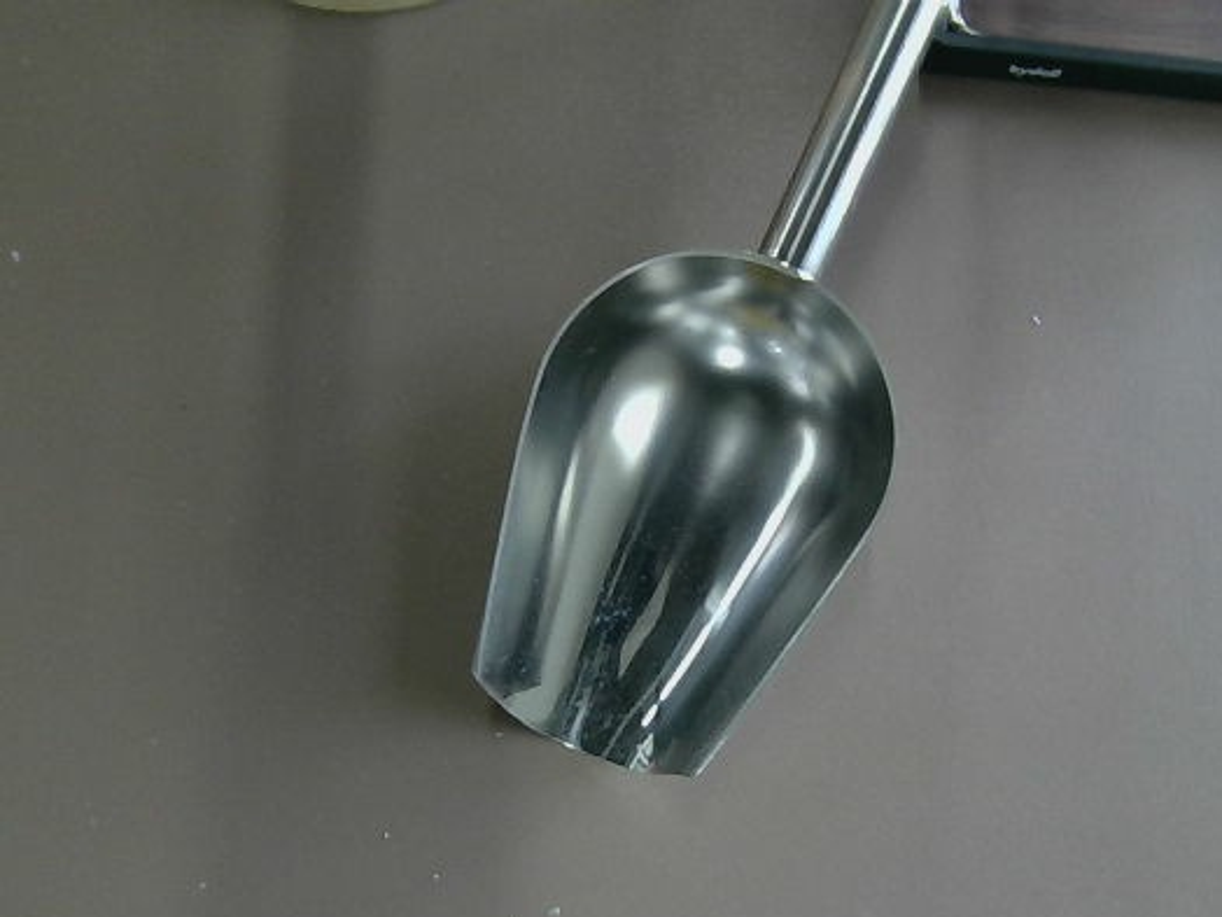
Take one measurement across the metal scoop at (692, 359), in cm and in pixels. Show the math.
Physical size ≈ 9.1 cm
Edge pixels: (563, 327), (891, 410)
Size in the image = √((891 - 563)² + (410 - 327)²) = 338 px
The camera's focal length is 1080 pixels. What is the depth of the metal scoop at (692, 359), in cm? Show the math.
Depth = focal length · physical size / size in the image = 1080 · 9.1 / 338 = 29.1 cm
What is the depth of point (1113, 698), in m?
0.33
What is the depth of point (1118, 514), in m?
0.33
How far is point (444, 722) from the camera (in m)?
0.32
